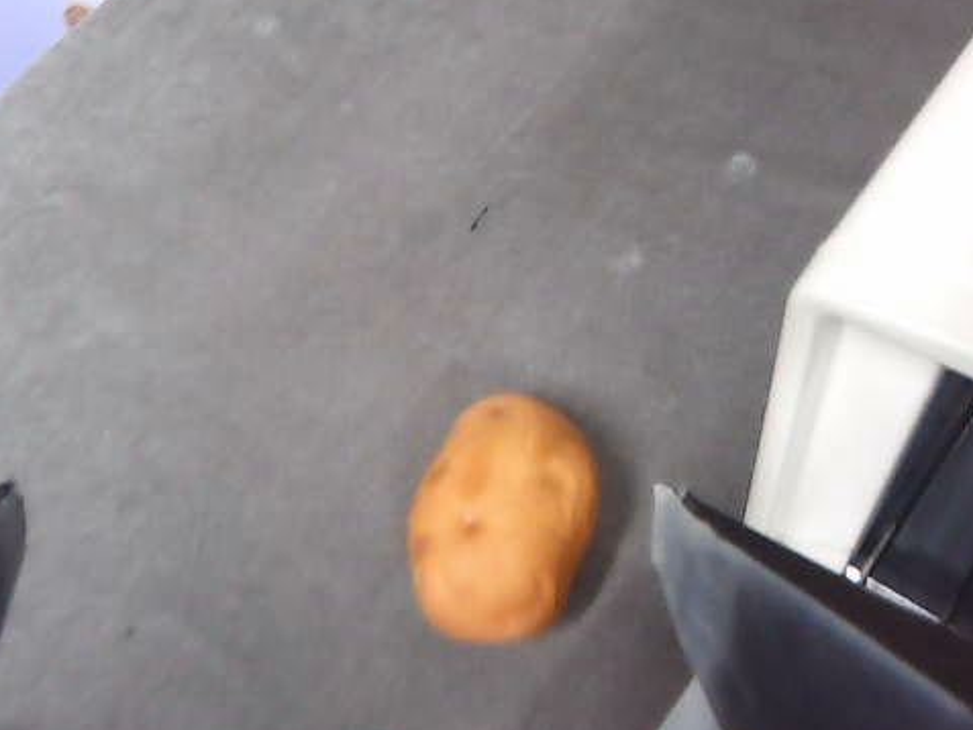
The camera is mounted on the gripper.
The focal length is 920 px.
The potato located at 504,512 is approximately 6.0 centimetres in width.
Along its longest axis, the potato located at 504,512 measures 8.8 centimetres.
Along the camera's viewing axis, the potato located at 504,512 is 30.8 centimetres out.
